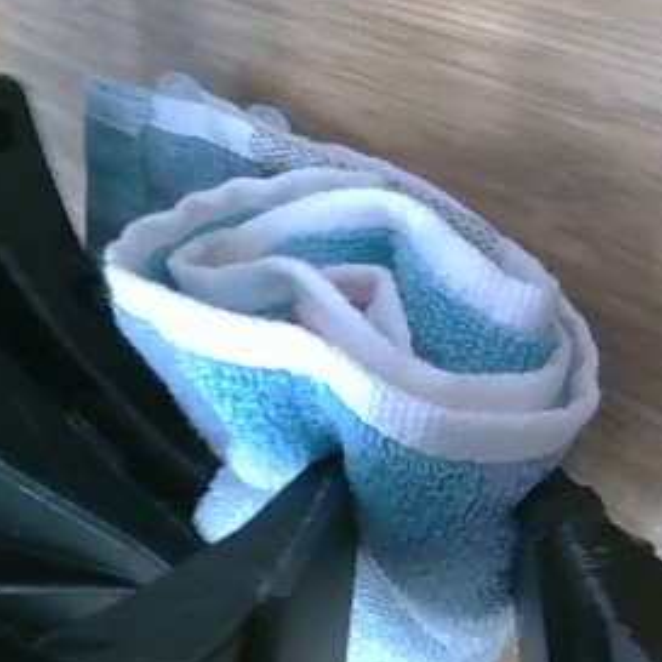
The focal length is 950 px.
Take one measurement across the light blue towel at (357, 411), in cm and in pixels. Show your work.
Real size ≈ 5.6 cm
Edge pixels: (223, 465), (584, 321)
Apparent size = √((584 − 223)² + (465 − 321)²) = 389 px
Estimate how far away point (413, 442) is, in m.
0.116
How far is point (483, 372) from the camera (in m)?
0.126
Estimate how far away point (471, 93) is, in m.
0.148
